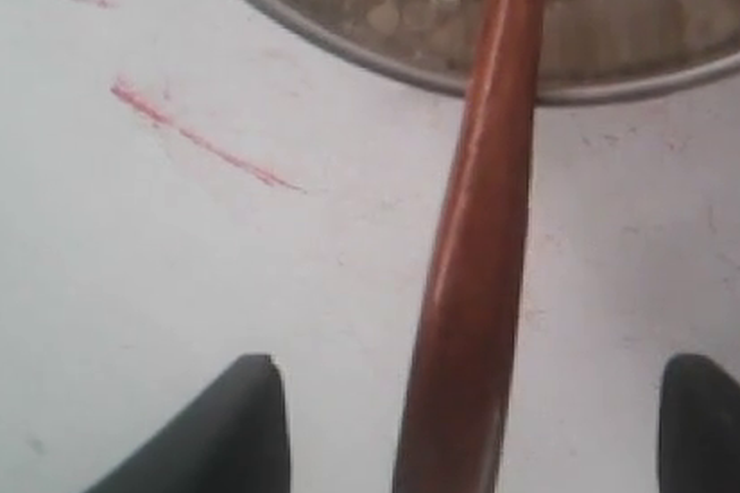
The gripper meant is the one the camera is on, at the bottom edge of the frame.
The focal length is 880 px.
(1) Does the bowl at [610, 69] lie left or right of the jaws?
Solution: For the bowl at [610, 69], it's right.
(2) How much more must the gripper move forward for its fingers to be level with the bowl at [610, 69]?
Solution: That'd be 0.033 m.
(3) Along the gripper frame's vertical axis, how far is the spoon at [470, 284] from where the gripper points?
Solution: Move 0.023 m up.
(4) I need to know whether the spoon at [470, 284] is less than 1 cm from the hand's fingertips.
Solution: no
